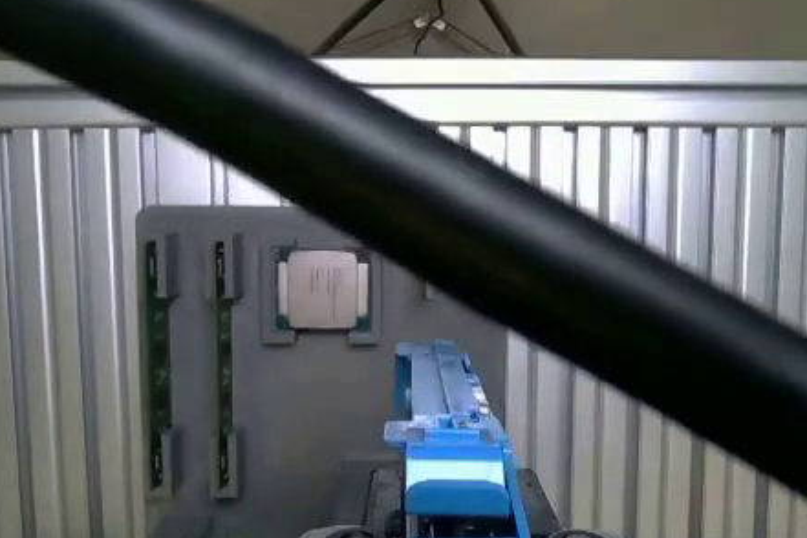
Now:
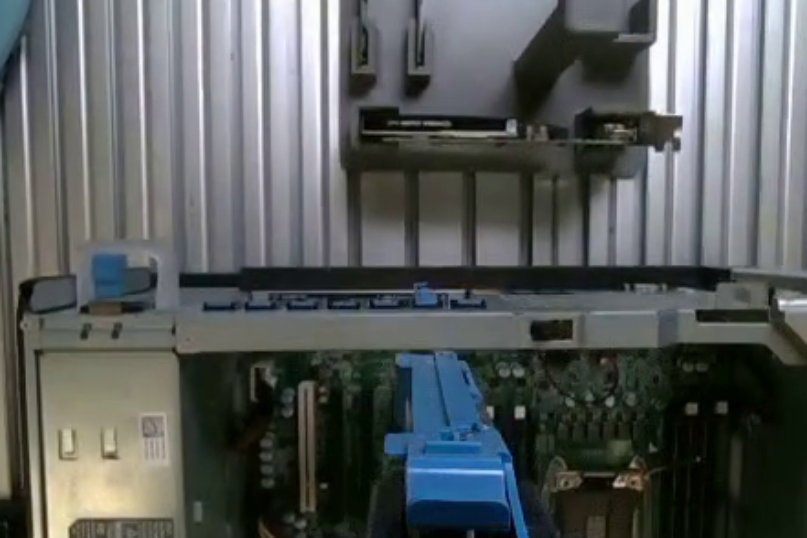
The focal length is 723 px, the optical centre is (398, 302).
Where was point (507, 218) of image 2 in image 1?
out of view
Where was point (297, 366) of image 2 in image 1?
out of view
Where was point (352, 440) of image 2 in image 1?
out of view
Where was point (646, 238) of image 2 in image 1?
out of view
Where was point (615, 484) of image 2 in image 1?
out of view
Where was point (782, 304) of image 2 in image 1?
out of view
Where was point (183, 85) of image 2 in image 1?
out of view
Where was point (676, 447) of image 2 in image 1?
out of view
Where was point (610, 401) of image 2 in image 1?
out of view
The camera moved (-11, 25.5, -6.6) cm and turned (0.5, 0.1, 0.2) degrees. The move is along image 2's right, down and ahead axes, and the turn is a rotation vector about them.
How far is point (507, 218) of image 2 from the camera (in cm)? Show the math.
Match in image 1: out of view, so can't triangulate
Estimated depth ~ 49.8 cm
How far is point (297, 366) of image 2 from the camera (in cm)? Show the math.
Match in image 1: out of view, so can't triangulate
Estimated depth ~ 48.6 cm
